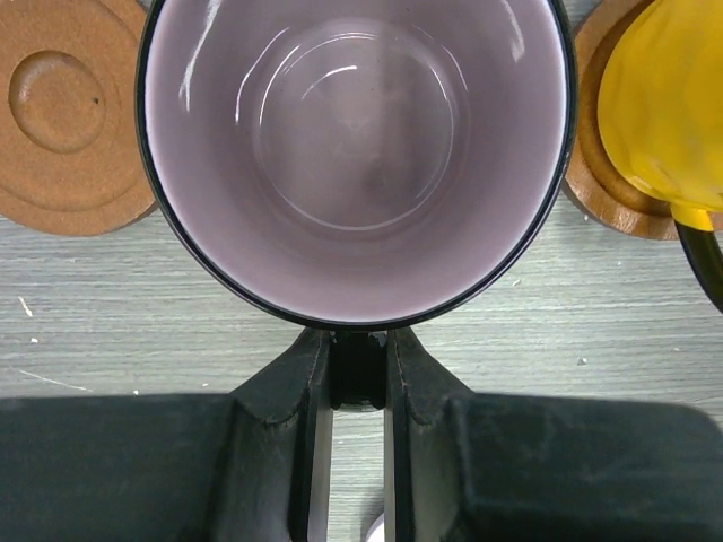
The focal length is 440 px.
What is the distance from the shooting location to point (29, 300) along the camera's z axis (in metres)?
0.21

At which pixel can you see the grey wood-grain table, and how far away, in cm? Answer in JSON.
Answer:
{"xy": [113, 305], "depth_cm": 21.2}

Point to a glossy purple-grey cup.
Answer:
[357,147]

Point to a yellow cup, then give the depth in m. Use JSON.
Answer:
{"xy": [667, 90], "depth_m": 0.128}

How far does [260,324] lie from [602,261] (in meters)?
0.16

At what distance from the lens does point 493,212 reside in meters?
0.10

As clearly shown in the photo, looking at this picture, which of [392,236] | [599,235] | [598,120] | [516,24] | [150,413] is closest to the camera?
[150,413]

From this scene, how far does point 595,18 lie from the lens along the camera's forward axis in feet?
0.55

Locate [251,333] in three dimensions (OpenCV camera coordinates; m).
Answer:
(-0.054, 0.030, 0.214)

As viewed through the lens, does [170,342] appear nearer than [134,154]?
No

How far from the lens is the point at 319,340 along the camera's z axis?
4.51 inches

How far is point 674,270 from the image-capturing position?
20.3 centimetres

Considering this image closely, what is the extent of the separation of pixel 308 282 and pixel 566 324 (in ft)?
0.52

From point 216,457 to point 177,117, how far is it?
7.9cm

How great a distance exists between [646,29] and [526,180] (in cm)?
10.2

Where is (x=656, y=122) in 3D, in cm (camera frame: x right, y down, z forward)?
(9.1, -4.6, 13.5)

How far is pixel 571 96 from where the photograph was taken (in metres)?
0.09

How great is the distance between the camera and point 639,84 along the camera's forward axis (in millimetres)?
141

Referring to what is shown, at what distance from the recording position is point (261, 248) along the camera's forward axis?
0.338ft

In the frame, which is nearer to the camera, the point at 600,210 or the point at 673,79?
the point at 673,79
